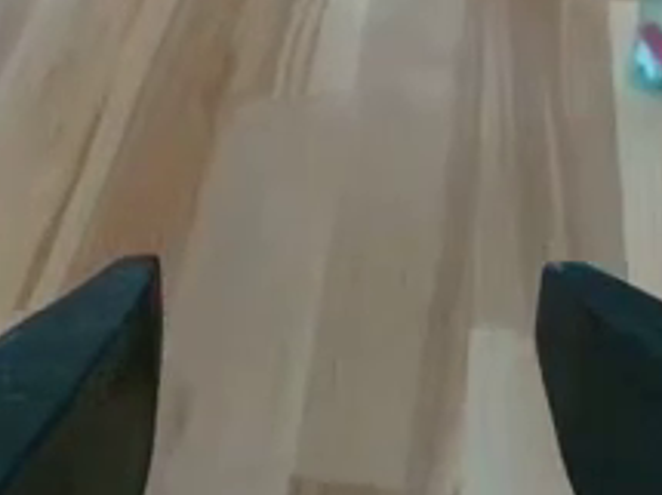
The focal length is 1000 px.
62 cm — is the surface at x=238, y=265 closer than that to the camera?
Yes
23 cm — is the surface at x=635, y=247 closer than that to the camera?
No
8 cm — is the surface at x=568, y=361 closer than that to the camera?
No
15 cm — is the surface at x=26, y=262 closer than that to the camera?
No
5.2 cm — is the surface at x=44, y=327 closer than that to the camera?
No
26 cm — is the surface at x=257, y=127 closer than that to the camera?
No
